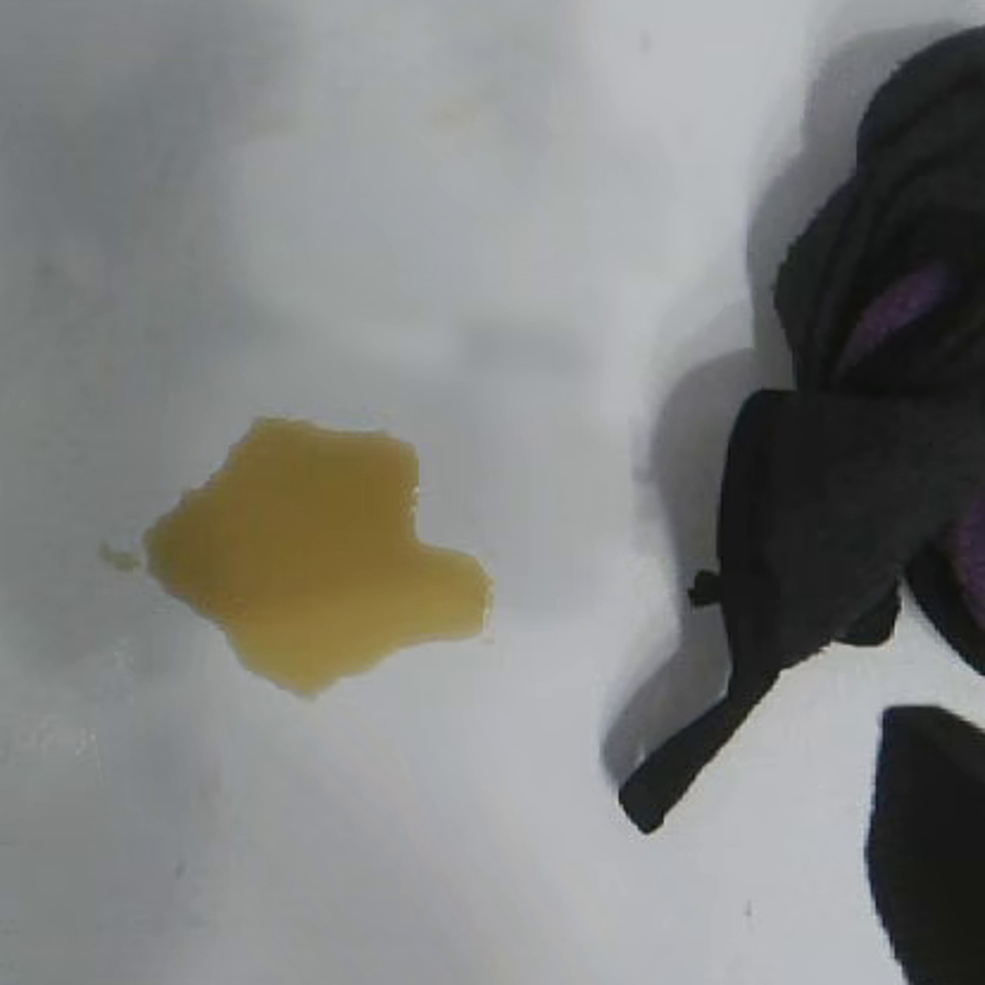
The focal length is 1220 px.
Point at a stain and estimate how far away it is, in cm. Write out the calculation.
Location: (317, 550)
Edge pixels: (229, 456), (414, 645)
Apparent size = sqrt((414 - 229)**2 + (645 - 456)**2) = 264 px
Actual size ~ 5.9 cm
Distance from the camera = focal length * actual size / apparent size = 1220 * 5.9 / 264 = 27.3 cm
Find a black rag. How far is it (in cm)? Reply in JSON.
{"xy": [936, 448], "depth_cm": 19.6}
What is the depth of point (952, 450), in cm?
19.6
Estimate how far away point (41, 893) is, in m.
0.299
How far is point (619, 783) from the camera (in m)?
0.257
